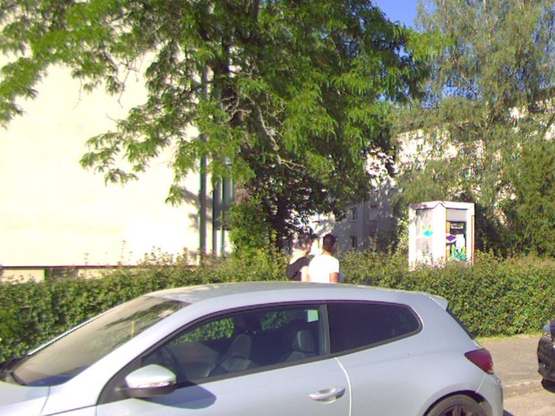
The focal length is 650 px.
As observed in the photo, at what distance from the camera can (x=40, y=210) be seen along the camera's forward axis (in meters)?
17.6

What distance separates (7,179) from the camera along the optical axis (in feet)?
56.9

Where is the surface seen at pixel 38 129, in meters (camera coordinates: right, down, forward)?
(-5.70, -1.81, 17.71)

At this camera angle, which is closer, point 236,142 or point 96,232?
point 236,142

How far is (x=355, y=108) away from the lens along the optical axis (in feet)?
38.9

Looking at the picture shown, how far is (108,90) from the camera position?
15592 millimetres

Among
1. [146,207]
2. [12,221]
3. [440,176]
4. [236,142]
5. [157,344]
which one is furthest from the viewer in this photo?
[440,176]

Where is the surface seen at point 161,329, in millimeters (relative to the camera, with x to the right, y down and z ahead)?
(-572, 600, 3496)

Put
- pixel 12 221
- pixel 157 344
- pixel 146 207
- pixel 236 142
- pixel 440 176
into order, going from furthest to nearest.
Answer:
pixel 440 176 → pixel 146 207 → pixel 12 221 → pixel 236 142 → pixel 157 344

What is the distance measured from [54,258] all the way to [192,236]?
140 inches

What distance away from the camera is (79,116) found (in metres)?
18.2

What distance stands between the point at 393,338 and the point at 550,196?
63.4ft

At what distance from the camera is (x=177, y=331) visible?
353cm

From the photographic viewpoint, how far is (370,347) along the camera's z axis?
3877mm

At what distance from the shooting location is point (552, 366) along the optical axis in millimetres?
6582

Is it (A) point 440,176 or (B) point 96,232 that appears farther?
(A) point 440,176

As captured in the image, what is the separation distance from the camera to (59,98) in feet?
59.0

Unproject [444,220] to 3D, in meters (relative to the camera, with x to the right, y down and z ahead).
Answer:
(3.47, 0.24, 13.19)

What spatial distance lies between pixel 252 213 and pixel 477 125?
21.0 meters

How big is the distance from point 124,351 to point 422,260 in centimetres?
835

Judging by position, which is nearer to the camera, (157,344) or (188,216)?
(157,344)

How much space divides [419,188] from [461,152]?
12.3ft

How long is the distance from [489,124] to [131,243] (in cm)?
1861
